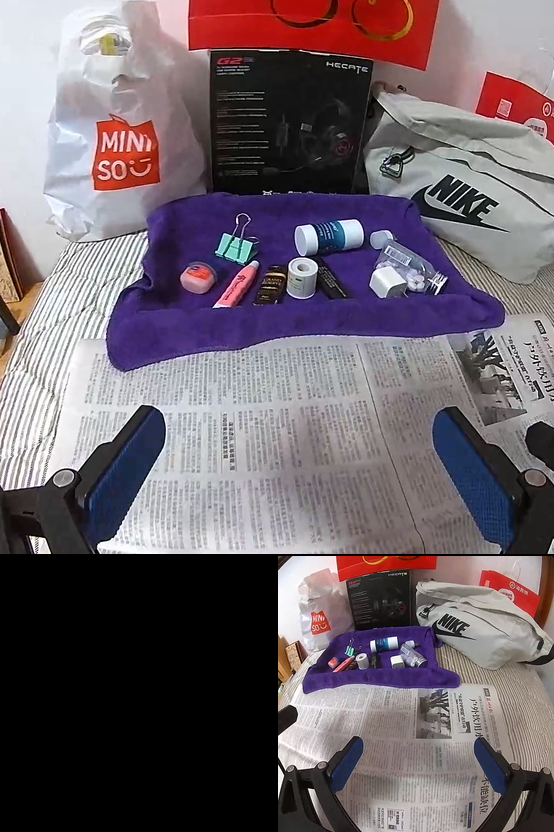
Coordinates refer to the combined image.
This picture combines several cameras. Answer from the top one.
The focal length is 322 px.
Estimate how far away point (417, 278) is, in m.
0.327
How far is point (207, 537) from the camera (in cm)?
16.9
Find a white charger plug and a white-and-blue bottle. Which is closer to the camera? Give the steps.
White charger plug: at (386, 282), depth ≈ 31.5 cm
White-and-blue bottle: at (329, 236), depth ≈ 35.2 cm
Depths: 31.5 < 35.2
Closer to the camera: white charger plug
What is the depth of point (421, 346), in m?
0.296
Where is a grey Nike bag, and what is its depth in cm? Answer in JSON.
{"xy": [489, 200], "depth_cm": 34.9}
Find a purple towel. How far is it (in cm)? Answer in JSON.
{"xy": [305, 320], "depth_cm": 27.8}
